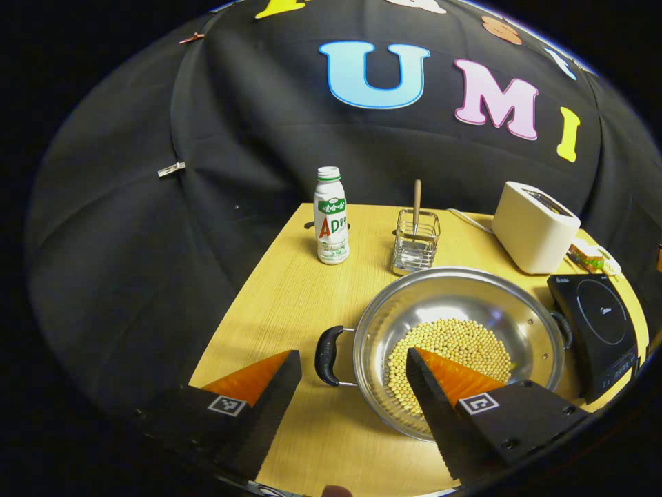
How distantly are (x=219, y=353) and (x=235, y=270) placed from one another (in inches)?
22.72

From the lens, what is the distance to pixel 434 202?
716 mm

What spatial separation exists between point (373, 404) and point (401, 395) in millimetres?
74

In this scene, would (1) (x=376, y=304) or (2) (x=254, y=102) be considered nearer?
(1) (x=376, y=304)

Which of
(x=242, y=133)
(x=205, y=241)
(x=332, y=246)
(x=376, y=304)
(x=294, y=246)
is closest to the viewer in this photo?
(x=376, y=304)

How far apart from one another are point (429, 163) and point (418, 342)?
0.623 meters

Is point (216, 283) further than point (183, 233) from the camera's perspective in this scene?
Yes

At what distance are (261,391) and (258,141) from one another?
0.727 meters

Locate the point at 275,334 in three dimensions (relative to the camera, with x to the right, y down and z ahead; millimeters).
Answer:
(-83, 139, 294)

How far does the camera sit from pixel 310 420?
181 mm

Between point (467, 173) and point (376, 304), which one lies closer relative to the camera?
point (376, 304)

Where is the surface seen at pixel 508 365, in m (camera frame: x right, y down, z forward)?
(0.240, 0.186, 0.191)

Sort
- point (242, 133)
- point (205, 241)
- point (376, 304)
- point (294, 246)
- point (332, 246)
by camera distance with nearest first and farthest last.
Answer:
point (376, 304) < point (332, 246) < point (294, 246) < point (242, 133) < point (205, 241)

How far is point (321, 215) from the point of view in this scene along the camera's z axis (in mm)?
378

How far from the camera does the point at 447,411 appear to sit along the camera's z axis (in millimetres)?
61

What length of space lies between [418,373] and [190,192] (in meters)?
0.774

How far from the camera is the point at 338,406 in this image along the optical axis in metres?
0.197

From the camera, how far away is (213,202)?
67.2cm

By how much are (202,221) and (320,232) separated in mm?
498

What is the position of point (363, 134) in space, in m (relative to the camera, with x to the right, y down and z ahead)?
(0.089, -0.394, 0.595)

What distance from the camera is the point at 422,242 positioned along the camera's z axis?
14.02 inches

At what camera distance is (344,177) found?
69.3 centimetres

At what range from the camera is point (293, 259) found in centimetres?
45.1
